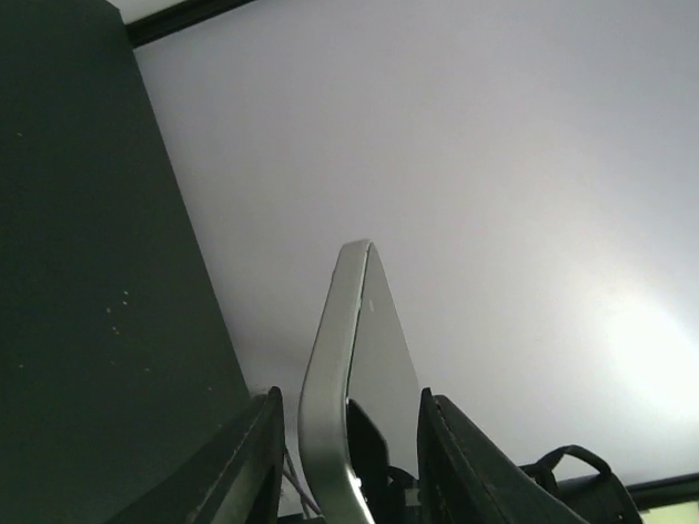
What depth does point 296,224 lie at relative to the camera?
75.5 cm

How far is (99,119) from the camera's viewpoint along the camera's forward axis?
562 millimetres

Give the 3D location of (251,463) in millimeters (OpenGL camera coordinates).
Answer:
(-16, -32, -70)

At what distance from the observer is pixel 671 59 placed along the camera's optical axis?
0.679 meters

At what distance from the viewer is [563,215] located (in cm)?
71.8

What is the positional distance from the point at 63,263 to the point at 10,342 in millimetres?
103

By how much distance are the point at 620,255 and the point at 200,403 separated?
698mm

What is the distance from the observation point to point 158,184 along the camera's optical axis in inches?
26.04

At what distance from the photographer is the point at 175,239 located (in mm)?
667

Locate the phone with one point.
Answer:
[342,328]

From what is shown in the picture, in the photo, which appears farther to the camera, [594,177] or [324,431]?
[594,177]

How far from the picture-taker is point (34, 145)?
1.460ft

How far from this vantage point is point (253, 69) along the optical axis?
0.734 meters

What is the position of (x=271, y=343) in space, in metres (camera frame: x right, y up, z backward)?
(-0.140, -0.146, -0.779)

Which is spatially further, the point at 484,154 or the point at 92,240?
the point at 484,154

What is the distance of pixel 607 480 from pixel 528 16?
2.242 ft

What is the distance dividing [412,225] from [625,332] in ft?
1.320

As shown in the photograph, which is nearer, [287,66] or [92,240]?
[92,240]
